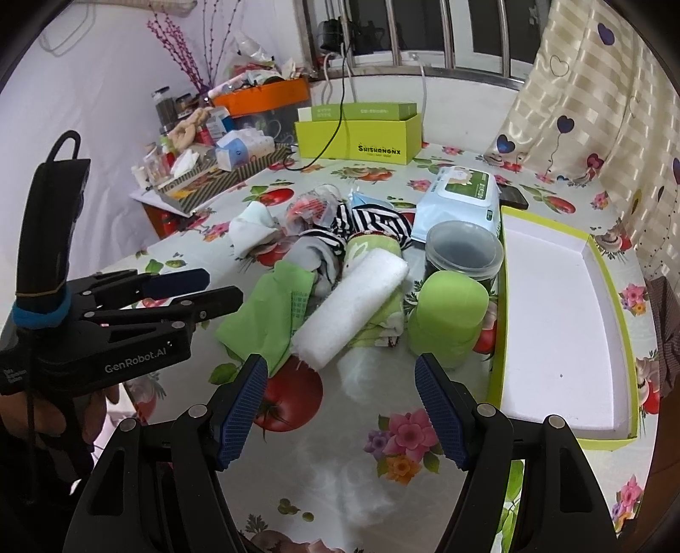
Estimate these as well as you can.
the spot at pixel (471, 342) distance from viewpoint: 6.3 inches
farther from camera (the spot at pixel (199, 116) vs the spot at pixel (378, 149)): The spot at pixel (199, 116)
depth at the spot at pixel (408, 109): 17.7 inches
the spot at pixel (389, 197) camera distance: 15.3 inches
camera range to the spot at pixel (403, 256): 11.3 inches
depth at the spot at pixel (288, 271): 8.9 inches
